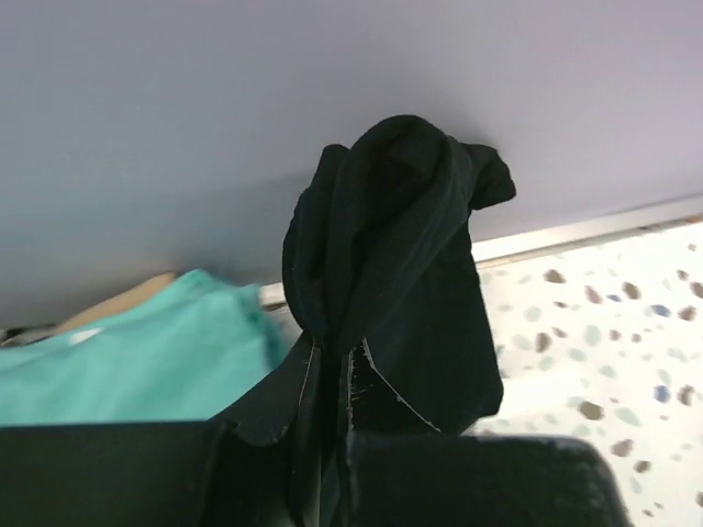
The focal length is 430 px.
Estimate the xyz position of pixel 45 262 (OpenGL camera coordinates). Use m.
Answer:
(-0.213, 0.003, -0.288)

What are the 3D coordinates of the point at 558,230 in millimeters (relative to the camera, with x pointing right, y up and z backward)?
(209, 39, -446)

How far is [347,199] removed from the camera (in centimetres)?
14.2

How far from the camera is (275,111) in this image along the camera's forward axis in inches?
8.11

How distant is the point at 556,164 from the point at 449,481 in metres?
0.335

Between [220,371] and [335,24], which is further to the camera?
[220,371]

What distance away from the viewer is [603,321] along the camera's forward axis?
41.0cm

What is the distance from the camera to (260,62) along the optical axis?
17.7cm

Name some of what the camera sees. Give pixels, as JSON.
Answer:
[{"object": "cloth", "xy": [395, 243]}]

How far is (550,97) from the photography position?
9.61 inches

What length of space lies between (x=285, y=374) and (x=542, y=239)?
0.403 metres

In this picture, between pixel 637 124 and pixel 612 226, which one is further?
pixel 612 226

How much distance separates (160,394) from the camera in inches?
11.29

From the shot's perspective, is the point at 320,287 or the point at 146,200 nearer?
the point at 320,287

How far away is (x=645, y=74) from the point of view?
0.245 metres

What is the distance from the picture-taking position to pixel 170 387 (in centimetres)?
28.9

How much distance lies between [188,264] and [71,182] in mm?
126

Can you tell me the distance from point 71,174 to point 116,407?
0.523 ft
